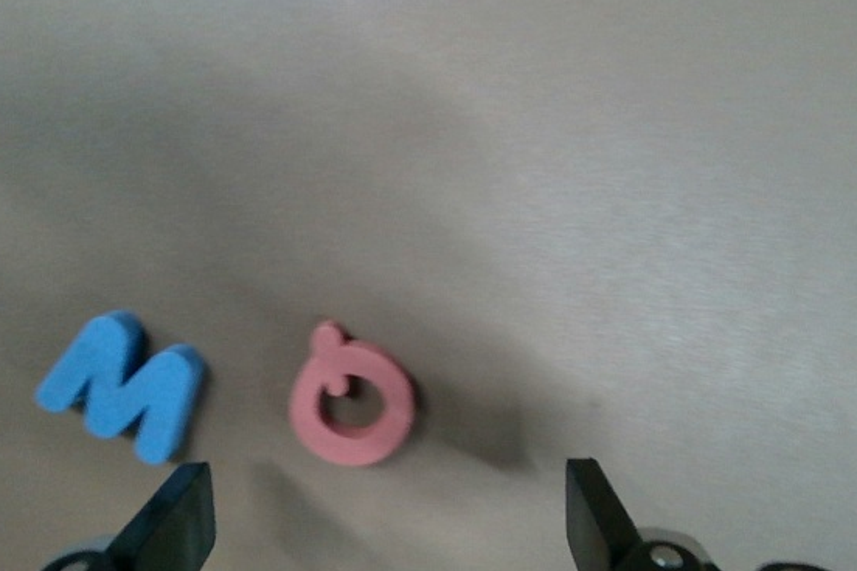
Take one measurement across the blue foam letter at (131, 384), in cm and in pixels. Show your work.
Real size ≈ 3.6 cm
Edge pixels: (66, 350), (189, 414)
Apparent size = √((189 - 66)² + (414 - 350)²) = 139 px
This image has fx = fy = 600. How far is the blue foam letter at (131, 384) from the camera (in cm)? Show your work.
Depth = focal length · real size / apparent size = 600 · 3.6 / 139 = 15.5 cm
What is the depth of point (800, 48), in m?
0.158
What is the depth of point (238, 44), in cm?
15.9
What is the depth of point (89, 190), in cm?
16.3
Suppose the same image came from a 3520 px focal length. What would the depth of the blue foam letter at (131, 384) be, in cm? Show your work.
Depth = focal length · real size / apparent size = 3520 · 3.6 / 139 = 91.2 cm
